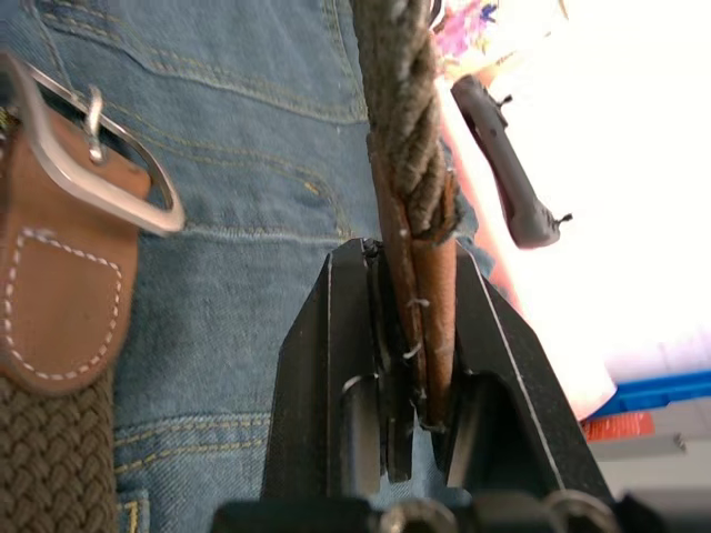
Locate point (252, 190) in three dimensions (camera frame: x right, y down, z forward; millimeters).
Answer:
(-41, -29, 177)

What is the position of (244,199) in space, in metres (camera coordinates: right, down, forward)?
(-0.043, -0.024, 0.171)

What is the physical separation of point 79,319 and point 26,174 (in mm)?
31

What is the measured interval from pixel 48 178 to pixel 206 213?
2.48 inches

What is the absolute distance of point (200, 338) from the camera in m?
0.129

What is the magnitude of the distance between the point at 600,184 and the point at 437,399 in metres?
0.534

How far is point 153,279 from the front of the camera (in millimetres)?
125

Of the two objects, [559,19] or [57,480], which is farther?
[559,19]

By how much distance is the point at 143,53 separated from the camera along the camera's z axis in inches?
6.04

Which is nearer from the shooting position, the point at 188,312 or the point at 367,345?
the point at 367,345

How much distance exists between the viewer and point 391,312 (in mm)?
71

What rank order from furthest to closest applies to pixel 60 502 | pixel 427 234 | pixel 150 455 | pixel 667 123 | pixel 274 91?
pixel 667 123
pixel 274 91
pixel 150 455
pixel 60 502
pixel 427 234

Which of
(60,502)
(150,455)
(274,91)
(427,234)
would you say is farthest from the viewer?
(274,91)

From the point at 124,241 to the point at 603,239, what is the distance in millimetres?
530

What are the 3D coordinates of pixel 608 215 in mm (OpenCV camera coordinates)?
(295, -53, 504)

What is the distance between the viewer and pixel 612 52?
495 millimetres

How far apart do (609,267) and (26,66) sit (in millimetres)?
551

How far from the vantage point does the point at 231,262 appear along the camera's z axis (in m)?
0.151

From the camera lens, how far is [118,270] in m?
0.105

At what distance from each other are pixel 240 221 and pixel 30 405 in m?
0.092

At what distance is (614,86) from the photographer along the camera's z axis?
496 millimetres

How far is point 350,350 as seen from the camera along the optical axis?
63 mm
